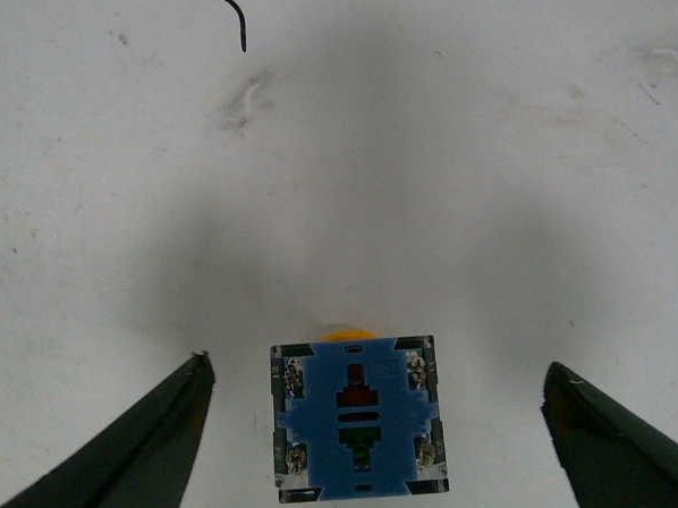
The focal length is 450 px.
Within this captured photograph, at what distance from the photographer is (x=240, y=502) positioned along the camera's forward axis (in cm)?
15.0

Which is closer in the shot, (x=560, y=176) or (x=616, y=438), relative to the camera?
(x=616, y=438)

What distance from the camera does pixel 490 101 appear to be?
0.182 meters

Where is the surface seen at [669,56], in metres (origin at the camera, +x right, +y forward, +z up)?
(0.134, 0.187, 0.080)

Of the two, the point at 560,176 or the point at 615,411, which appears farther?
the point at 560,176

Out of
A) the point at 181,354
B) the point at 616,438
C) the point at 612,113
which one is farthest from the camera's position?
the point at 612,113

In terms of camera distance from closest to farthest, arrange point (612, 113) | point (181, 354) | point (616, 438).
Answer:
point (616, 438), point (181, 354), point (612, 113)

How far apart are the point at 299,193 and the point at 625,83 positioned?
0.454 ft

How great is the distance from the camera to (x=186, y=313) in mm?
164

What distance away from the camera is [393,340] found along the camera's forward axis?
90mm

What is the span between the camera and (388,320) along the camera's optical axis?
164mm

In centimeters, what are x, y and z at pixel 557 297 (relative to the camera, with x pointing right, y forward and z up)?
(8.0, 16.6, -1.6)

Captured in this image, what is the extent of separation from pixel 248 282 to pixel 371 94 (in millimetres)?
89

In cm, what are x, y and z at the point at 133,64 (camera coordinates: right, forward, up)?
(-8.5, 18.5, 7.8)

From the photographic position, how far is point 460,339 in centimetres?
16.2

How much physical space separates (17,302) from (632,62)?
0.258m

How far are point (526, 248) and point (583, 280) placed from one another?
23 mm

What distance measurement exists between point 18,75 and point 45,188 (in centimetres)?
5.2

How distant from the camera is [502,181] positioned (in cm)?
17.5

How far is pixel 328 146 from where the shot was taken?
0.178m

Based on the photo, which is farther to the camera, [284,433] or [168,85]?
[168,85]

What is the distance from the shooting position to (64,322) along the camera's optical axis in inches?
6.41

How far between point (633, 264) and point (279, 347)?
0.477 ft
